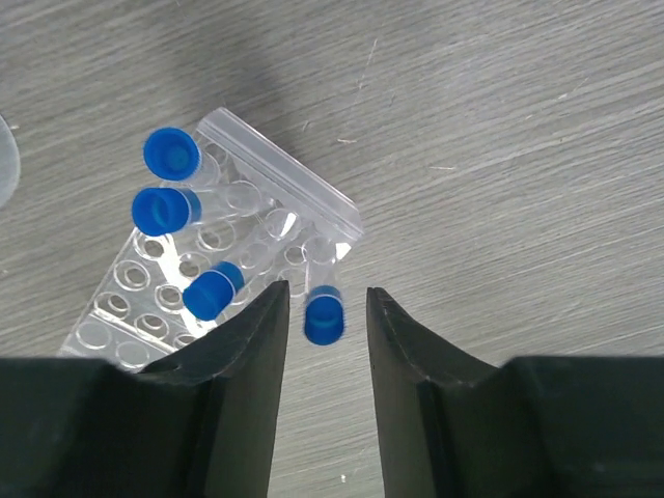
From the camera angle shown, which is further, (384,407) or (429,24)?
(429,24)

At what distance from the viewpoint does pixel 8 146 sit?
176mm

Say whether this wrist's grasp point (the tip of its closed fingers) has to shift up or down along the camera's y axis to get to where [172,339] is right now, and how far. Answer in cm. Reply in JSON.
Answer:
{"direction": "down", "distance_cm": 2.2}

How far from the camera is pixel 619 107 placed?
0.600 ft

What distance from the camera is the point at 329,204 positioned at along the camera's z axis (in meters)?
0.155

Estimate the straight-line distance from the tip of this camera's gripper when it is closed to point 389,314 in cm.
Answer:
4.2

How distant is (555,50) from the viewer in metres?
0.171

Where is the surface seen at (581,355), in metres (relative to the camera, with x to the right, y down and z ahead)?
(0.151, 0.065, 0.246)

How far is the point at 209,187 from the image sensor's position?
5.55 inches

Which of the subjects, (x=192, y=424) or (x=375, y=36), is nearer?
(x=192, y=424)

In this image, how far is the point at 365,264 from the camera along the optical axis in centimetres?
21.1

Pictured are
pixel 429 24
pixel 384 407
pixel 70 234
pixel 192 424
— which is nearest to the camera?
pixel 192 424

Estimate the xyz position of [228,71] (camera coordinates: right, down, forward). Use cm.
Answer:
(-4.4, -7.4, 16.8)

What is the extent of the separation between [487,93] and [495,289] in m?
0.103

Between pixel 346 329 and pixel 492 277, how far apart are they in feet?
0.278

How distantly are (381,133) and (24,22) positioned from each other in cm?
14.9

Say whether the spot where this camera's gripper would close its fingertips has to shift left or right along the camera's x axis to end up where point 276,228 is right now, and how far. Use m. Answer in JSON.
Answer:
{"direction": "left", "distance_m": 0.018}

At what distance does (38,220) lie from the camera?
0.191 metres

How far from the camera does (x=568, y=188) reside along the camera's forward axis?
0.651ft

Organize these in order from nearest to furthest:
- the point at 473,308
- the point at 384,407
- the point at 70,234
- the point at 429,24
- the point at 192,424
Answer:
the point at 192,424 < the point at 384,407 < the point at 429,24 < the point at 70,234 < the point at 473,308

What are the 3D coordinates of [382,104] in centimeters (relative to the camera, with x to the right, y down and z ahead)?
(2.1, -6.3, 17.7)

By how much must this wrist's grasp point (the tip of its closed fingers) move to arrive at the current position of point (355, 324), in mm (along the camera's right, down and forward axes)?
(15, 24, 77)

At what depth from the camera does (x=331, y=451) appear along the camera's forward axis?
27.2 centimetres

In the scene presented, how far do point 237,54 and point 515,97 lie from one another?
0.398 feet

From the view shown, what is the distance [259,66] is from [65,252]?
13.2 cm

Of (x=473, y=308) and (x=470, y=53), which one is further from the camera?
(x=473, y=308)

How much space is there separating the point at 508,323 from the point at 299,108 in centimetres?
16.5
